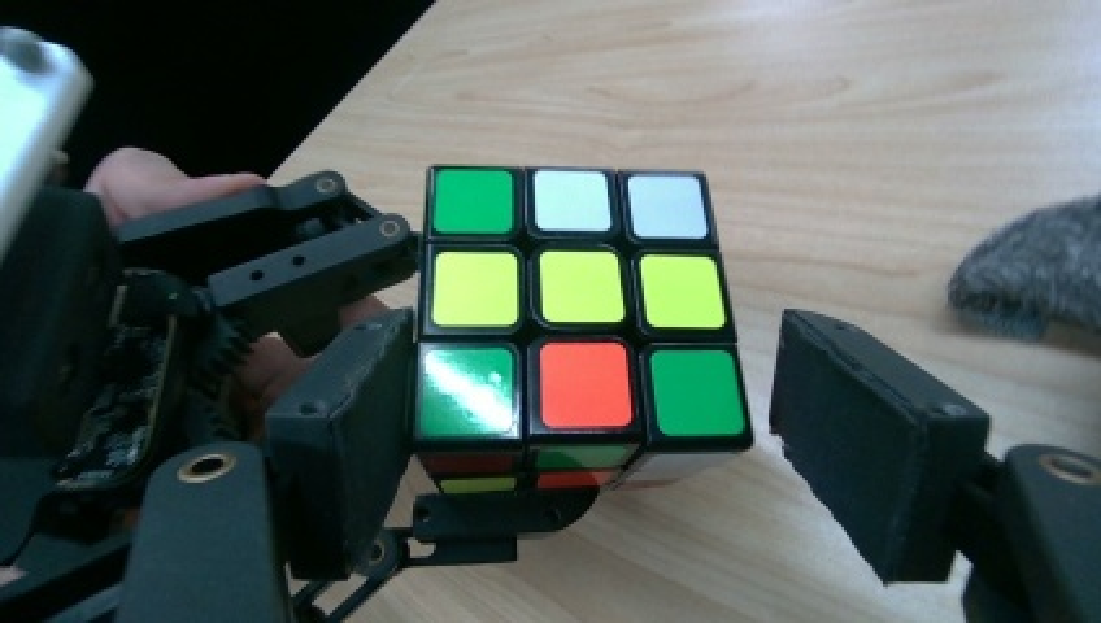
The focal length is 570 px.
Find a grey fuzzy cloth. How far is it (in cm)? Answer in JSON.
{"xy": [1026, 279], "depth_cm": 14.3}
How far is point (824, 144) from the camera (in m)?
0.223
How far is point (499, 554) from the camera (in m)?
0.116
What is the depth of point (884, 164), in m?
0.205
